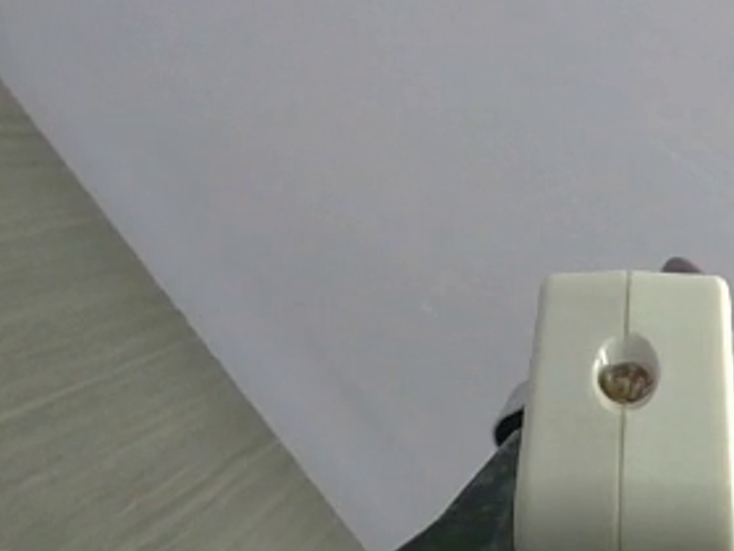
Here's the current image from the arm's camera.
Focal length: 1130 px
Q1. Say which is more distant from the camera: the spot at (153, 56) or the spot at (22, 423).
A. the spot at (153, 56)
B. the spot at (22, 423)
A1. A. the spot at (153, 56)

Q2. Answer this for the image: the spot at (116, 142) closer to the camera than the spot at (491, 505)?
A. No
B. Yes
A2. A. No

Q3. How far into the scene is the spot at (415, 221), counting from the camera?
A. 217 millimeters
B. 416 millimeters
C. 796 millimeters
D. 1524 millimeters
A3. C. 796 millimeters

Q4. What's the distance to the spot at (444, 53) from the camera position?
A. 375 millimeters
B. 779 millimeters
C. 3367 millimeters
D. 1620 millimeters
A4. B. 779 millimeters

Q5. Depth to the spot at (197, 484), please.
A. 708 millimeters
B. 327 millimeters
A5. A. 708 millimeters

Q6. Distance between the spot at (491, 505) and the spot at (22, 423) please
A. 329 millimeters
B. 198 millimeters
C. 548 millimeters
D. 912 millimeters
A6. C. 548 millimeters

